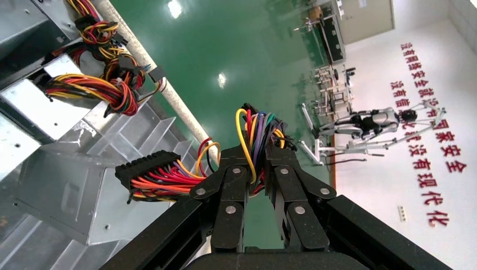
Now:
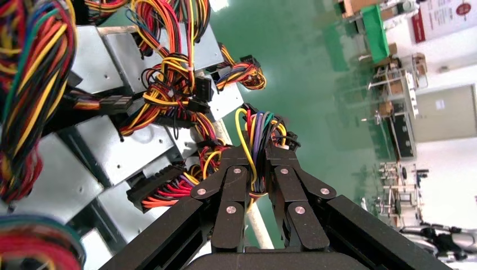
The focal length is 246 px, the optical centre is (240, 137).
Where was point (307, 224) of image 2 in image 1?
on the gripper
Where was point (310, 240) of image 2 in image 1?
on the gripper
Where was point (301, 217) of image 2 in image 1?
on the gripper
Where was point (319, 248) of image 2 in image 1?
on the gripper
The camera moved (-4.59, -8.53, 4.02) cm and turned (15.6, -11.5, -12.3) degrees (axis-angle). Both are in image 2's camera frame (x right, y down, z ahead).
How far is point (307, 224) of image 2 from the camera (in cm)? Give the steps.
Match in image 1: it moves with the camera, so can't triangulate
Estimated depth ≈ 8.1 cm
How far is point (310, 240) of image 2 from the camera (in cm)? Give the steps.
Match in image 1: it moves with the camera, so can't triangulate
Estimated depth ≈ 7.5 cm
